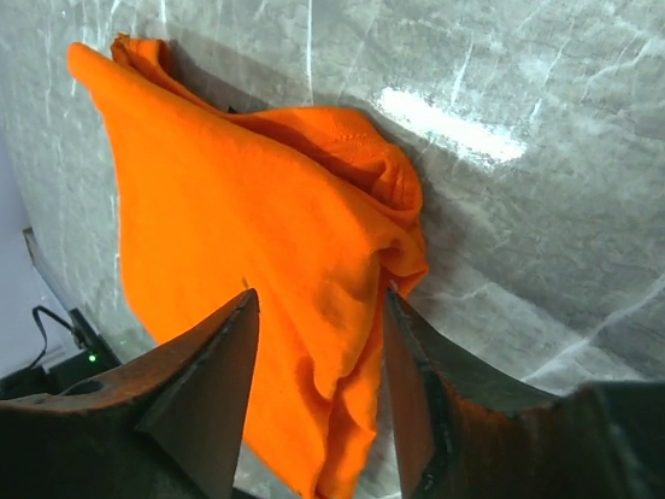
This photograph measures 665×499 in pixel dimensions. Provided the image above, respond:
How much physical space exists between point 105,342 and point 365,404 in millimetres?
548

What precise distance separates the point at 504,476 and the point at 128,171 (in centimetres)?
26.7

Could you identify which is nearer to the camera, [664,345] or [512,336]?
[664,345]

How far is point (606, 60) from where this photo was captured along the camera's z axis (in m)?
0.109

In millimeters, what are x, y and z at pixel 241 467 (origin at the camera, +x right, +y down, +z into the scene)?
(-79, 190, 415)

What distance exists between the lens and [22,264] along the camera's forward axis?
809 mm

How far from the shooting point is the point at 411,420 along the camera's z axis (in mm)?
91

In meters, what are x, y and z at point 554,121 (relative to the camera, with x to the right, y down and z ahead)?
(0.058, -0.034, 0.122)

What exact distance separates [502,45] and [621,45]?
0.029 m

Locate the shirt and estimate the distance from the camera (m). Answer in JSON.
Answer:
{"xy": [243, 222], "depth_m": 0.183}

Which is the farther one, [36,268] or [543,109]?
[36,268]

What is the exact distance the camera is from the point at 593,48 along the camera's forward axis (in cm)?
11.0

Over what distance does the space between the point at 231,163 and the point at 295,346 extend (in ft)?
0.260

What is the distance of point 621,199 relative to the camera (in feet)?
0.386

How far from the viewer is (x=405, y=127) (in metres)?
0.157

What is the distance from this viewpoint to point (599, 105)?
11.3 centimetres

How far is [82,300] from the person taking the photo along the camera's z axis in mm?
653

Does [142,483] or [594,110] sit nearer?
[142,483]
